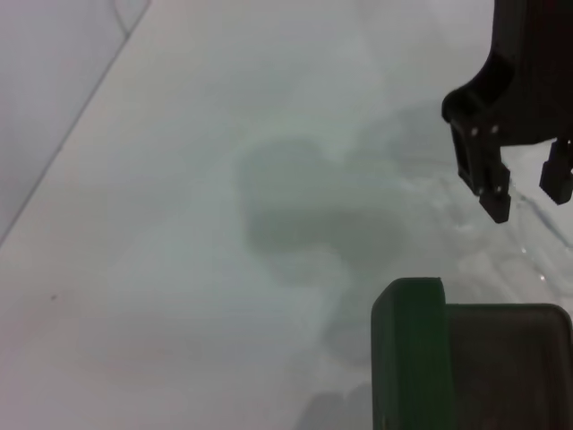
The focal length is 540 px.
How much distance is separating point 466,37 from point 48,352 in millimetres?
415

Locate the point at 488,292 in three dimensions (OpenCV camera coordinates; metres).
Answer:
(0.131, 0.047, 0.346)

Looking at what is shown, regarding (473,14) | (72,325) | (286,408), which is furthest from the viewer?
(473,14)

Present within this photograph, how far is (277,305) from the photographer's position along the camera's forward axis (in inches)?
14.49

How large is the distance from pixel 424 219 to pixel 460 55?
0.544ft

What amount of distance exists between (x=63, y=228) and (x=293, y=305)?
0.204 meters

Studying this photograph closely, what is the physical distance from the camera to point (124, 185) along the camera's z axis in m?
0.454

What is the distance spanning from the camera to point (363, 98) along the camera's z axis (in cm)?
45.7

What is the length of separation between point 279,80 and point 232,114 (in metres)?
0.054

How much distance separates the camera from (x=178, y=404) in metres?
0.345

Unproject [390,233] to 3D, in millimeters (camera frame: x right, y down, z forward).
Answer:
(77, 11, 382)

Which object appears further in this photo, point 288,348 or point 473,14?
point 473,14

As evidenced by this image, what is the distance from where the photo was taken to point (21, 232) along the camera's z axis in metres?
0.447

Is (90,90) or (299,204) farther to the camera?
(90,90)

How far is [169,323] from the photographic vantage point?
1.235ft

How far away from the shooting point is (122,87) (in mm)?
523

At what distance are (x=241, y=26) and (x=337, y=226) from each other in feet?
0.842

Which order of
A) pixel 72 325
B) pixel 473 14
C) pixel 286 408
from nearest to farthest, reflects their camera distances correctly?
pixel 286 408, pixel 72 325, pixel 473 14

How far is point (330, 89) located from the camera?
0.470m

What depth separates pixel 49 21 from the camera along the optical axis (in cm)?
45.1

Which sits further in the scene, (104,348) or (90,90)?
(90,90)

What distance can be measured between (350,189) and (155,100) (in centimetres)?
21.2

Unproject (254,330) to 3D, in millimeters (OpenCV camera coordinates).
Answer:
(-17, 75, 362)
